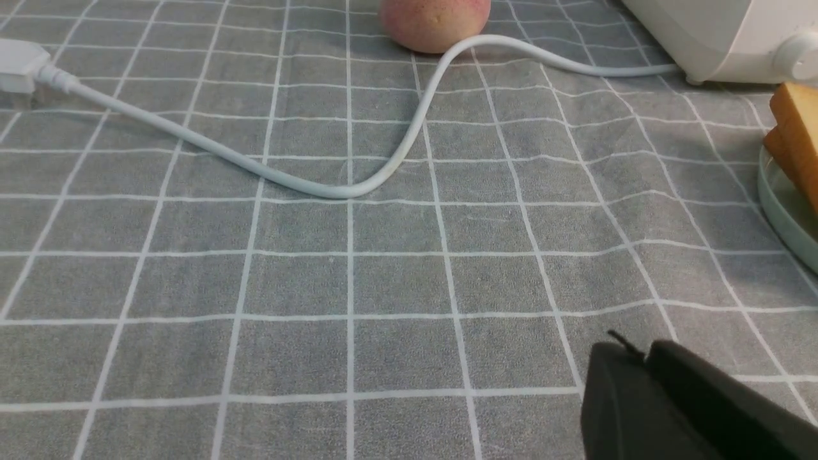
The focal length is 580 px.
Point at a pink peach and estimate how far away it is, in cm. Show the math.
Position in the image: (427, 24)
Edge pixels: (383, 26), (484, 26)
Apparent size = 484 - 383 = 101 px
Real size ≈ 7.2 cm
Distance from the camera = focal length · real size / apparent size = 580 · 7.2 / 101 = 41.3 cm
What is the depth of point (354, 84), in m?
0.385
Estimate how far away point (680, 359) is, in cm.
10.5
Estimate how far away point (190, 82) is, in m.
0.358
